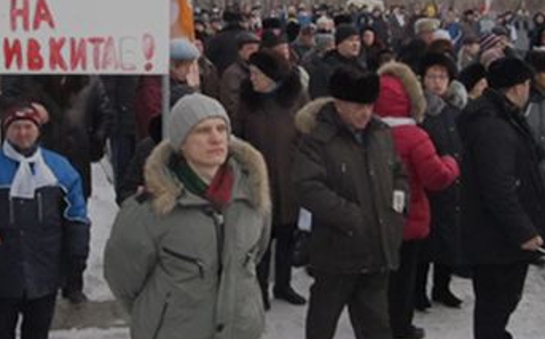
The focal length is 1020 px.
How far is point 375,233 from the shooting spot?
5.28m

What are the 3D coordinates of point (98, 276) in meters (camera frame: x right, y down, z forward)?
(-1.24, 0.76, 7.15)

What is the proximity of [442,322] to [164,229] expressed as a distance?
369cm

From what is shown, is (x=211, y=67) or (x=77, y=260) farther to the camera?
(x=211, y=67)

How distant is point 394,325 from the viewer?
6.50 m

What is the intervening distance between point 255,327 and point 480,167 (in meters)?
2.18

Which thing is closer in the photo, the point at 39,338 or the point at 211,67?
the point at 39,338

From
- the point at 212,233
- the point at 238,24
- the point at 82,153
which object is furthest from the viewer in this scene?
the point at 238,24

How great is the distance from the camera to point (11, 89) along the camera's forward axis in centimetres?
627

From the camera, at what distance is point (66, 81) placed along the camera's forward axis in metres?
6.60

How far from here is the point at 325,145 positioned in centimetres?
526

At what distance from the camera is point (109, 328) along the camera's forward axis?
6.53 meters

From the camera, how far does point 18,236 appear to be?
5.08m

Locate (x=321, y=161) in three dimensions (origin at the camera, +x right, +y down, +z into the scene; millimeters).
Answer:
(248, -41, 5262)

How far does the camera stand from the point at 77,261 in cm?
532

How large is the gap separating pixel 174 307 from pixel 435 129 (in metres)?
3.40

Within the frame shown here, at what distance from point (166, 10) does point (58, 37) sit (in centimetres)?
53

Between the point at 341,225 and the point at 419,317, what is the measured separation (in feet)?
6.79

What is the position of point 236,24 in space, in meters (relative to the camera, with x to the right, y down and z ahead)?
(-0.43, -1.73, 12.11)

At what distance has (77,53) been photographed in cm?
475

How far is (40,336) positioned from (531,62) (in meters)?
4.08

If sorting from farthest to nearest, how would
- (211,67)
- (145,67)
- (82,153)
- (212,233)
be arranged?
(211,67) → (82,153) → (145,67) → (212,233)
